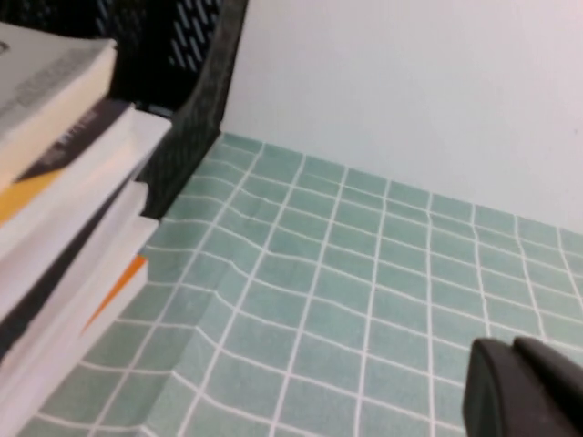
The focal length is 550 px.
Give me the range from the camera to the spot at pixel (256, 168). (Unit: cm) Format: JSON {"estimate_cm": 56.0}
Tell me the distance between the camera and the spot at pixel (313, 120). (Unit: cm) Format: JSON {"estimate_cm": 58.9}
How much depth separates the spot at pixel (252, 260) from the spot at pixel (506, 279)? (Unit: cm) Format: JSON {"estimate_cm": 7.1}
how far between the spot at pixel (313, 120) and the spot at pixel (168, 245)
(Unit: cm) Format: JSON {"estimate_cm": 24.5}
